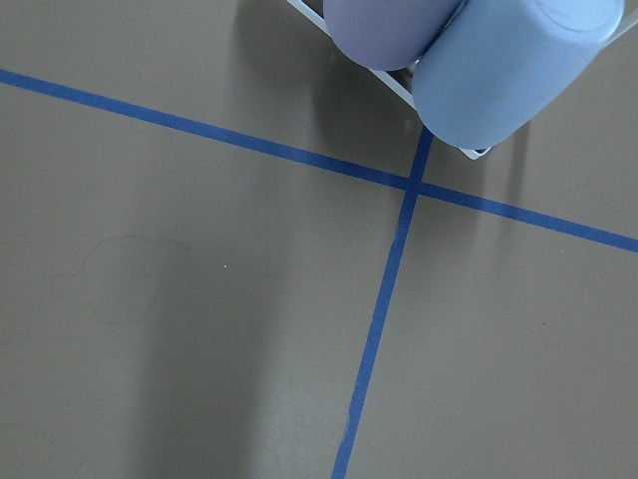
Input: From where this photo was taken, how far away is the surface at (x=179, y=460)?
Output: 35.0 centimetres
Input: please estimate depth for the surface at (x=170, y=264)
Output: 35.2 centimetres
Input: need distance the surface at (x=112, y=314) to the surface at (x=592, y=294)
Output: 37.4 centimetres
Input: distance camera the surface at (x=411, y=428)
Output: 35.6 centimetres
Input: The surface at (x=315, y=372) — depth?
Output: 35.5 centimetres
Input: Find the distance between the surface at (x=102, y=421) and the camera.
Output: 34.8 centimetres
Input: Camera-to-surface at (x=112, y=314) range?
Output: 35.0 centimetres
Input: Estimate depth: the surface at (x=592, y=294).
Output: 36.3 centimetres
